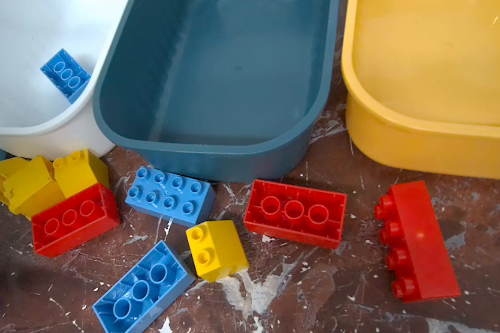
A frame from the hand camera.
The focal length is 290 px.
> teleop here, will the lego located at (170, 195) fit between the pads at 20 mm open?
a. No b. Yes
a
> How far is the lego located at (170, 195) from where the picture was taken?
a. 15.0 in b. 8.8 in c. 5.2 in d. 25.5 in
b
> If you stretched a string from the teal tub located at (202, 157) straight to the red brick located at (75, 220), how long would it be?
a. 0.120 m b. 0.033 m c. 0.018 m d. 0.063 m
a
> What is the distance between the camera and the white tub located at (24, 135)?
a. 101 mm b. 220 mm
b
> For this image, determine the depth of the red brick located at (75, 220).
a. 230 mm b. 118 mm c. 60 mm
a
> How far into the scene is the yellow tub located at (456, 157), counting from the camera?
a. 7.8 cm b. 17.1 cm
b
